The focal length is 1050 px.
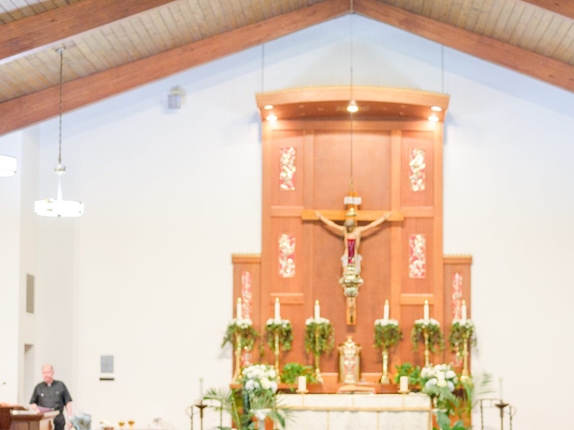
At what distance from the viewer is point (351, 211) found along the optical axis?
13.7m

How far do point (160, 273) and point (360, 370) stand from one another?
2948mm

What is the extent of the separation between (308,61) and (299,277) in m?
2.96

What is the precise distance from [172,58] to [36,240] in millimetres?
2981

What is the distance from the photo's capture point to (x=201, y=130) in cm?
1440

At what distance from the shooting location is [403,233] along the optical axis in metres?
13.9

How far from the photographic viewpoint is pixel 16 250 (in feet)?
43.8

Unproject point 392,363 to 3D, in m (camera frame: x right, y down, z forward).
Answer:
(1.37, 1.93, 13.55)

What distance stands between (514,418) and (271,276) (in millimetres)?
3660

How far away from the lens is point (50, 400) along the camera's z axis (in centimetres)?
1219

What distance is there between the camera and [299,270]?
1394 cm

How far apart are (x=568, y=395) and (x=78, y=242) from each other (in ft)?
22.2

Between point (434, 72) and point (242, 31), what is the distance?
8.91ft

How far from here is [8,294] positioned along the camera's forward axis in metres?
13.3

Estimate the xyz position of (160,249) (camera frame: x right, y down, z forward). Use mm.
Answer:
(-1668, 460, 14192)

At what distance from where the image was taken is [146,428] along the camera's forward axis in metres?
13.5

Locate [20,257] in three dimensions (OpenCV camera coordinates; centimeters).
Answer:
(-328, 53, 1338)

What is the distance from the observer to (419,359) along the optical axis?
13.6 meters
